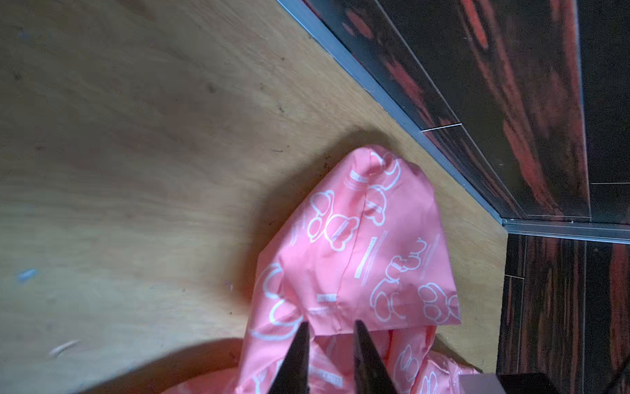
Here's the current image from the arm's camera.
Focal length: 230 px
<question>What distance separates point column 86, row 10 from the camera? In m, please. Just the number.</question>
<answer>0.116</answer>
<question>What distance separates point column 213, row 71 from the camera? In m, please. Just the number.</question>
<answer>0.152</answer>
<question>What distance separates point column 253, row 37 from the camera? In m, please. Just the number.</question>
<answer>0.169</answer>
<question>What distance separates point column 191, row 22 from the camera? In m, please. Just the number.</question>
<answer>0.144</answer>
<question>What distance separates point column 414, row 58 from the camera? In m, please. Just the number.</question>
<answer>0.208</answer>
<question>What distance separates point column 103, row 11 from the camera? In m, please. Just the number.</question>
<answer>0.120</answer>
